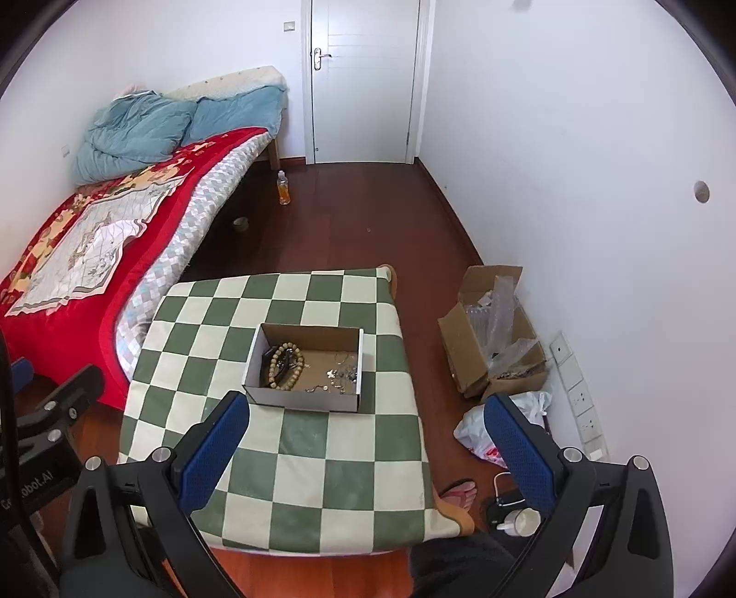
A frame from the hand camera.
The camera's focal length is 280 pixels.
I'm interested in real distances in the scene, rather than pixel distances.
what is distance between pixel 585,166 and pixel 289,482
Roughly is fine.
1.0 m

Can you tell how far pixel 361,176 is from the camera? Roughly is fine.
2.0 m

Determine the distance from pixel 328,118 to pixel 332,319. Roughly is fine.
2.1 m

